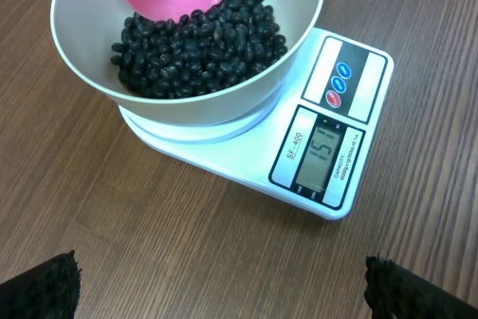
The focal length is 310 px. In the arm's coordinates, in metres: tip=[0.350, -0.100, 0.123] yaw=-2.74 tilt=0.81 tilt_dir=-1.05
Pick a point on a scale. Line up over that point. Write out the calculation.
Scale: at (290, 150)
Where the gripper would land: (251, 274)
Offset right in the picture ~ 0.032 m
Offset up in the picture ~ 0.088 m
Picture right, in the arm's axes = (cos(yaw), sin(yaw)) = (cos(-2.74), sin(-2.74)) = (-0.920, -0.391)
Picture up, in the arm's axes = (-sin(yaw), cos(yaw)) = (0.391, -0.920)
Move = offset right * picture right + offset up * picture up = 0.032 * (-0.920, -0.391) + 0.088 * (0.391, -0.920) = (0.005, -0.093) m
Goal = tip + move = (0.350, -0.100) + (0.005, -0.093) = (0.355, -0.193) m
Length of the move = sqrt(0.005**2 + (-0.093)**2) = 0.093 m
Lined up already (within 0.02 m)? 0.093 >= 0.02, so no
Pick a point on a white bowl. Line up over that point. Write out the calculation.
White bowl: at (90, 14)
Where the gripper would land: (251, 274)
Offset right in the picture ~ -0.108 m
Offset up in the picture ~ 0.173 m
Picture right, in the arm's axes = (cos(yaw), sin(yaw)) = (cos(-2.74), sin(-2.74)) = (-0.920, -0.391)
Picture up, in the arm's axes = (-sin(yaw), cos(yaw)) = (0.391, -0.920)
Move = offset right * picture right + offset up * picture up = -0.108 * (-0.920, -0.391) + 0.173 * (0.391, -0.920) = (0.167, -0.117) m
Goal = tip + move = (0.350, -0.100) + (0.167, -0.117) = (0.517, -0.217) m
Length of the move = sqrt(0.167**2 + (-0.117)**2) = 0.204 m
Lined up already (within 0.02 m)? 0.204 >= 0.02, so no
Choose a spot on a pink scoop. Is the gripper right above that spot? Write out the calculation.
Pink scoop: at (159, 6)
Where the gripper would land: (251, 274)
Offset right in the picture ~ -0.064 m
Offset up in the picture ~ 0.193 m
Picture right, in the arm's axes = (cos(yaw), sin(yaw)) = (cos(-2.74), sin(-2.74)) = (-0.920, -0.391)
Picture up, in the arm's axes = (-sin(yaw), cos(yaw)) = (0.391, -0.920)
Move = offset right * picture right + offset up * picture up = -0.064 * (-0.920, -0.391) + 0.193 * (0.391, -0.920) = (0.134, -0.153) m
Goal = tip + move = (0.350, -0.100) + (0.134, -0.153) = (0.484, -0.253) m
Length of the move = sqrt(0.134**2 + (-0.153)**2) = 0.203 m
Lined up (within 0.02 m)? 0.203 >= 0.02, so no
